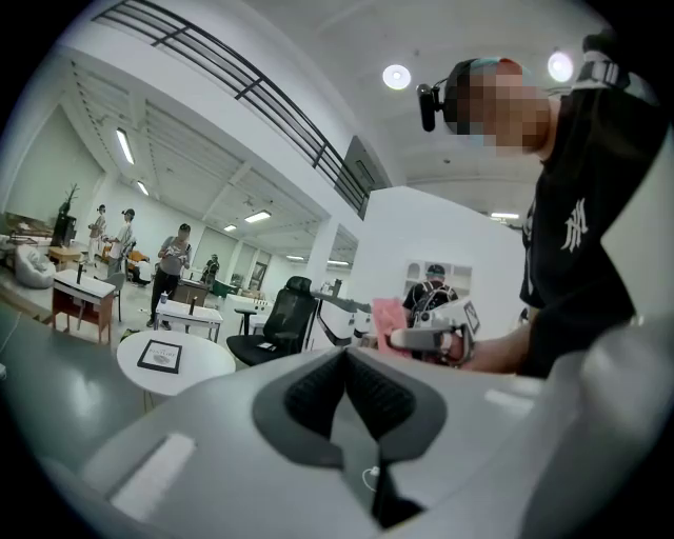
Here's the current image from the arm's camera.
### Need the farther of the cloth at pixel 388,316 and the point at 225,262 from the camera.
point at 225,262

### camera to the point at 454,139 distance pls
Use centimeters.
309.4

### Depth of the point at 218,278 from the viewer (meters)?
5.802

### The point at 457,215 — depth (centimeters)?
229.1

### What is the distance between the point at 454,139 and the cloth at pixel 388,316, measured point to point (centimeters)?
559.4

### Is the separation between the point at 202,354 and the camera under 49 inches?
yep

